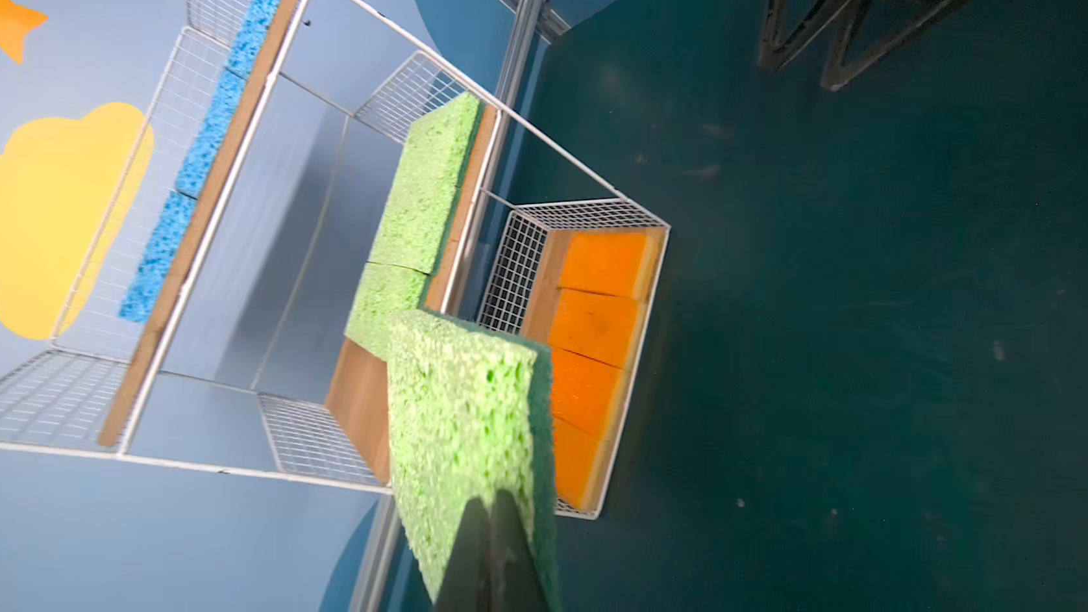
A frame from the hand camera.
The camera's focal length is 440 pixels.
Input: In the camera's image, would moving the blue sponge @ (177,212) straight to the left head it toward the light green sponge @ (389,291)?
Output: no
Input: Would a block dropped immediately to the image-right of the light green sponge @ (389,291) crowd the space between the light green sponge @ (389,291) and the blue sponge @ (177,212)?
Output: no
